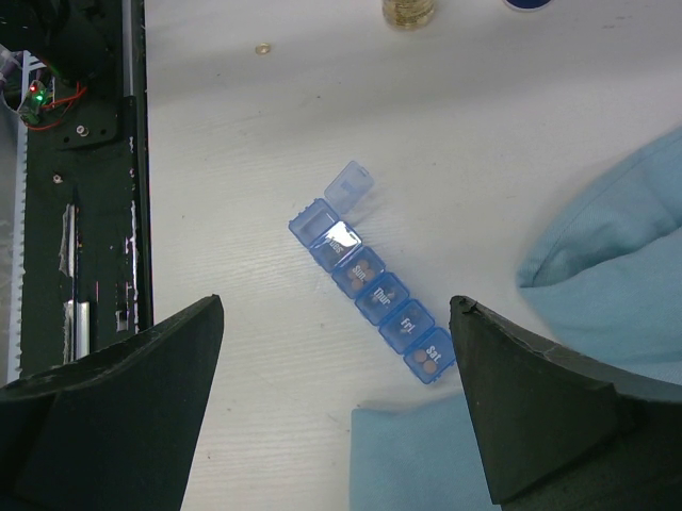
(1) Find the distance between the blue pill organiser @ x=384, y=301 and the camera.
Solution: Its depth is about 32.3cm.
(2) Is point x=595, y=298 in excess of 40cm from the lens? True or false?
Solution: False
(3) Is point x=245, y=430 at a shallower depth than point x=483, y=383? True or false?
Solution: False
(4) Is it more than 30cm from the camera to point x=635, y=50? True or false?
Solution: True
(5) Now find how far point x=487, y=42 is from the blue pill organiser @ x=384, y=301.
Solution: The distance is about 26.2cm.
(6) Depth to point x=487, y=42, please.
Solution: 38.2cm, roughly.
